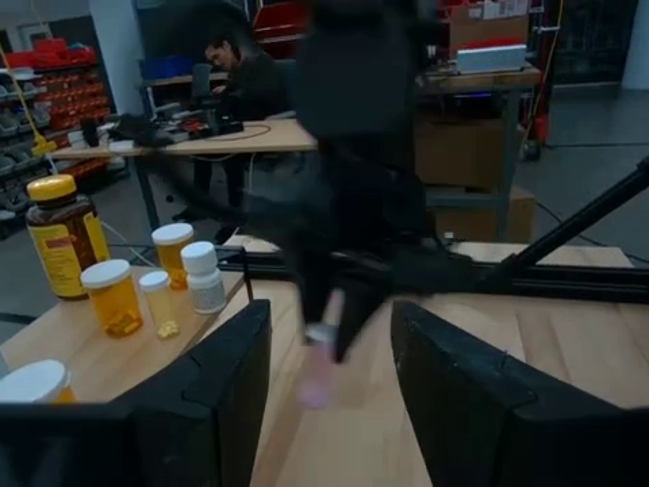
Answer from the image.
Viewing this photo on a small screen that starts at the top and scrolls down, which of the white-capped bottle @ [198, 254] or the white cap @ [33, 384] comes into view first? the white-capped bottle
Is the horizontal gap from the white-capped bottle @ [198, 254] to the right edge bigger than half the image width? yes
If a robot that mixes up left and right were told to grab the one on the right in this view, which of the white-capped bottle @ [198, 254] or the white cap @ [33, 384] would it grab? the white cap
